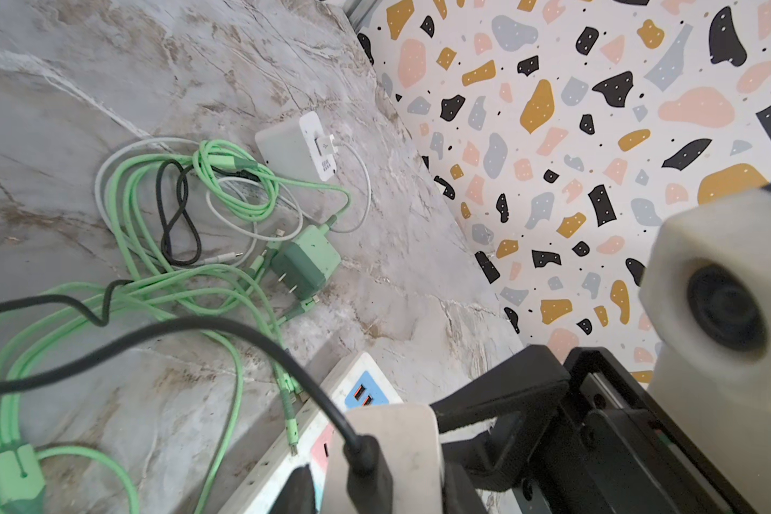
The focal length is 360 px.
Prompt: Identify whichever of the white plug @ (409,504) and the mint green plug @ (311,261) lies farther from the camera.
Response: mint green plug

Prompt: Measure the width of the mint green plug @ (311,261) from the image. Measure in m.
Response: 0.049

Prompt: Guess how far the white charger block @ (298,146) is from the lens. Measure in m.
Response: 0.294

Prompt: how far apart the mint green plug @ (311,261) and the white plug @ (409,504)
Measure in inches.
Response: 8.7

